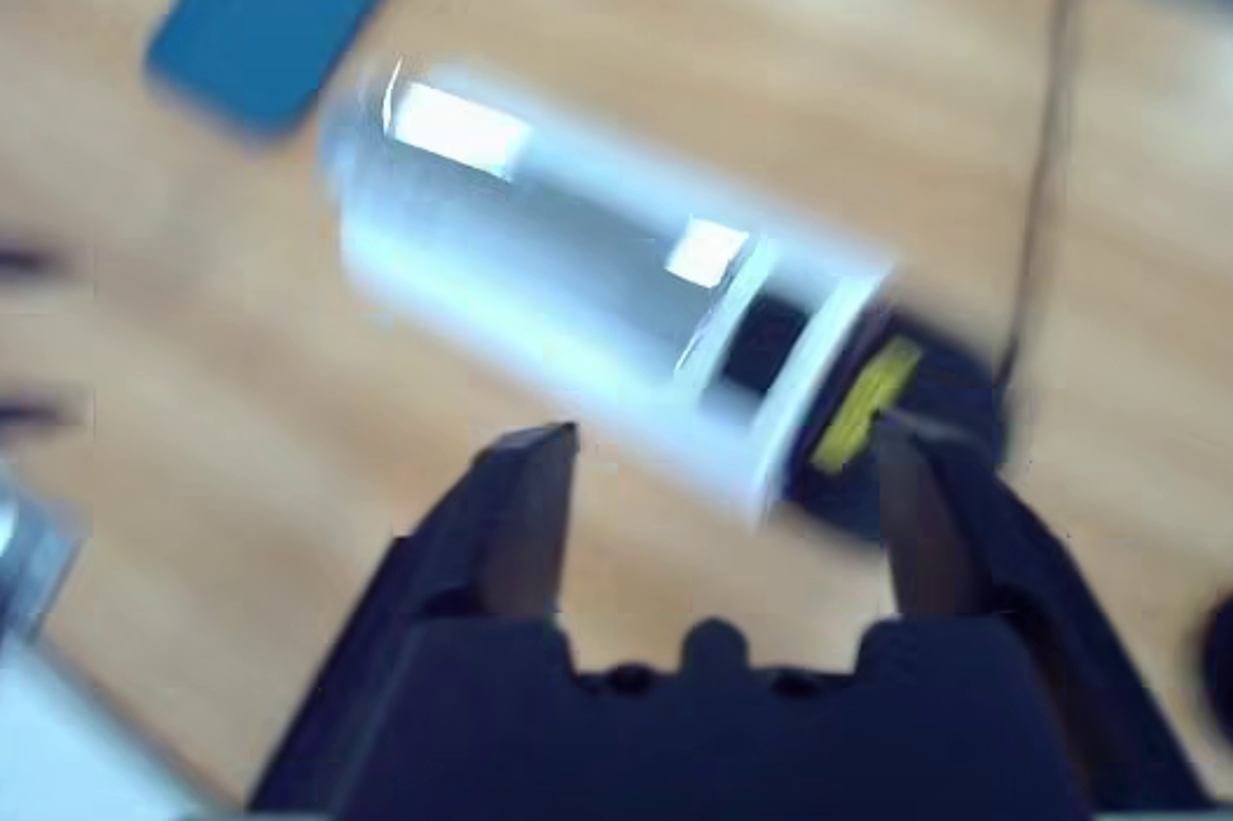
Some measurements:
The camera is 437mm above the table.
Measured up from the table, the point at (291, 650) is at 0mm.
